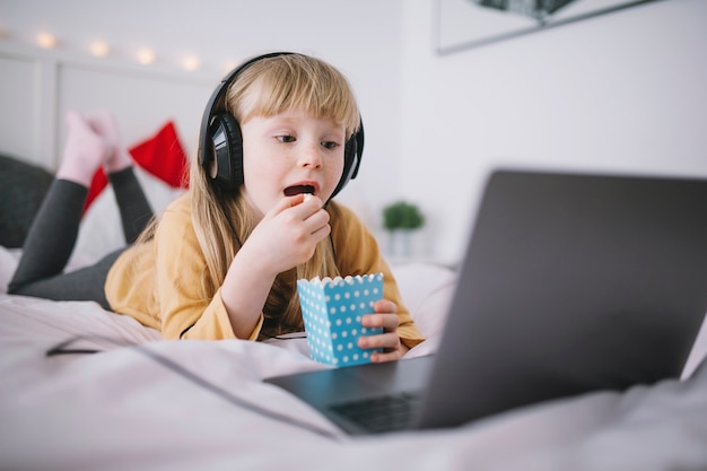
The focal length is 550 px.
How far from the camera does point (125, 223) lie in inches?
61.2

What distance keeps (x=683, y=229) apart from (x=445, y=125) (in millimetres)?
2296

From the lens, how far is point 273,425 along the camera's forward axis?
450 mm

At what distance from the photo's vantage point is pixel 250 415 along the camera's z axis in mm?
458

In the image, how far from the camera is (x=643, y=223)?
46cm

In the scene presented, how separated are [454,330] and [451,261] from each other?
2.26 m

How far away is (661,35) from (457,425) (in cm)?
188

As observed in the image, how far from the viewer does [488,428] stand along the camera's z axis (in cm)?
38

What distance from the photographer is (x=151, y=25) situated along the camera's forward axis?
228 centimetres

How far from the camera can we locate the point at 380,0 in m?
2.94

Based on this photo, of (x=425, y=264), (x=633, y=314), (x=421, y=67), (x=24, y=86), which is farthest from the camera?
(x=421, y=67)

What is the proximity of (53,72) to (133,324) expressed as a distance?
147 centimetres

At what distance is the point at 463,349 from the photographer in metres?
0.40

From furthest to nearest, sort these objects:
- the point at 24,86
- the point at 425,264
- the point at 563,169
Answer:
the point at 24,86 > the point at 425,264 > the point at 563,169

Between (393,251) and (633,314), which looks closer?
(633,314)

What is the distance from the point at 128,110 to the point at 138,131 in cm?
9

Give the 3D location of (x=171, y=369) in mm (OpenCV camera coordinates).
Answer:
(-167, 123, 504)

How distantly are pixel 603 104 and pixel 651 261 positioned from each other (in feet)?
5.67

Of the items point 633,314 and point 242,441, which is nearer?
point 242,441

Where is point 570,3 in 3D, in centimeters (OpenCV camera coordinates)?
(83, -88, 209)

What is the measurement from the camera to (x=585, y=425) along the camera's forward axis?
43 centimetres

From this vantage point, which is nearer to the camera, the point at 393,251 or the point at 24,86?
the point at 24,86

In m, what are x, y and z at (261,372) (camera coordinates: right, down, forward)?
(-0.10, 0.15, 0.61)
